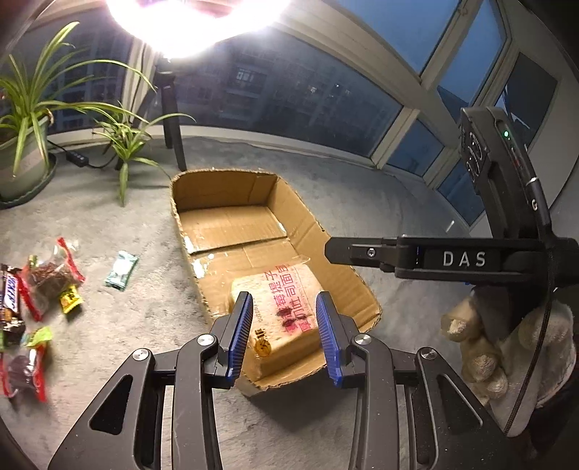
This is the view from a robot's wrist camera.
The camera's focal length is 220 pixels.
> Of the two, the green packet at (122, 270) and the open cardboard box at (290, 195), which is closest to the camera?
the green packet
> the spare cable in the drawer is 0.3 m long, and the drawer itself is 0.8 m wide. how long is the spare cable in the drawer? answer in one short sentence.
the spare cable is 0.3 m long.
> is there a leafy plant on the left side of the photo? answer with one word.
yes
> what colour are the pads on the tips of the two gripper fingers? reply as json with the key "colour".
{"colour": "blue"}
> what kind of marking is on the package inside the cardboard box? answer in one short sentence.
it has red printed characters on it.
